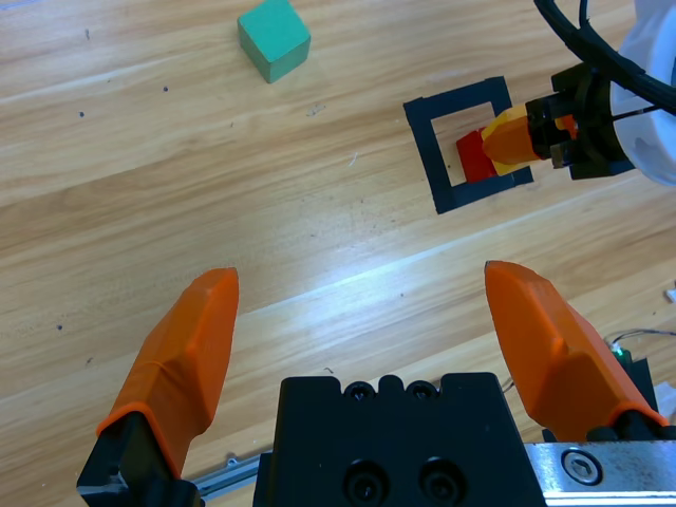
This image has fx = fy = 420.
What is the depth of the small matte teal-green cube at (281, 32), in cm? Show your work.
Physical size ≈ 5.0 cm
Edge pixels: (248, 55), (301, 20)
Apparent size = √((301 − 248)² + (55 − 20)²) = 64 px
Distance = focal length × physical size ÷ apparent size = 420 × 5.0 ÷ 64 = 32.8 cm
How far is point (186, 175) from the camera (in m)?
0.34
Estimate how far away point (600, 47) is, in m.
0.19
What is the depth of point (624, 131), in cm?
20.9
